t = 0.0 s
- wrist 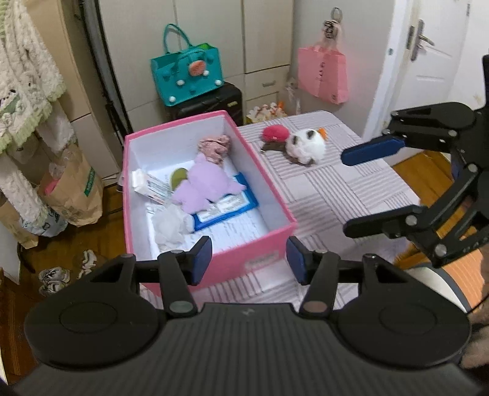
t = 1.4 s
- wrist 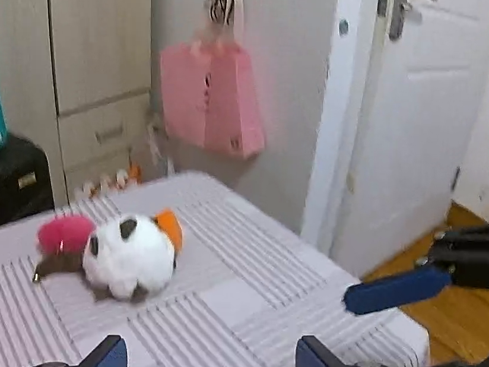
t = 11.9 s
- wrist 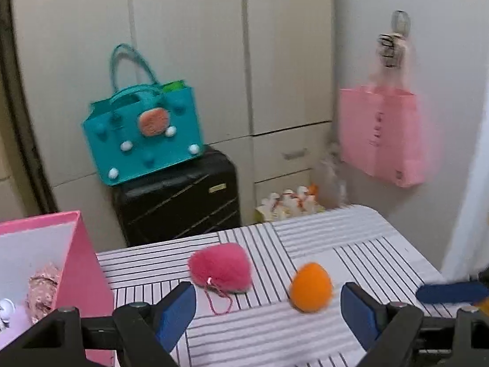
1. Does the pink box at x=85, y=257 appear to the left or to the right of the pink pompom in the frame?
Left
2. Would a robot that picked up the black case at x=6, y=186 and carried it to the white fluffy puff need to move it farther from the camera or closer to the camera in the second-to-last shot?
Closer
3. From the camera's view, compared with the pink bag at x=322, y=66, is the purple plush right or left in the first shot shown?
Left
